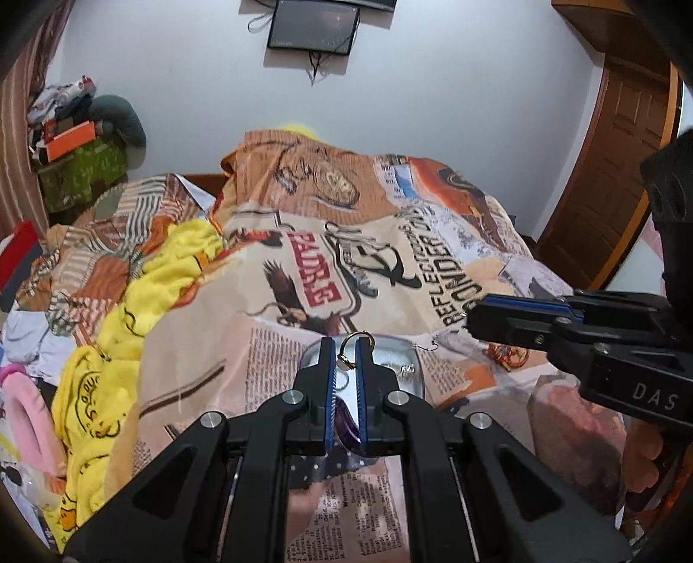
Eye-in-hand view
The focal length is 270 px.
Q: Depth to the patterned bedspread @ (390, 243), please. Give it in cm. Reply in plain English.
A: About 38.7 cm.
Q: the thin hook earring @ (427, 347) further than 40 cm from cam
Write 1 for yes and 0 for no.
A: 0
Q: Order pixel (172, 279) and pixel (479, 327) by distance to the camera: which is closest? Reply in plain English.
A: Pixel (479, 327) is the nearer one.
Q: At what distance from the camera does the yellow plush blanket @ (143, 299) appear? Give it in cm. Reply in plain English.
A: That's 29.0 cm.
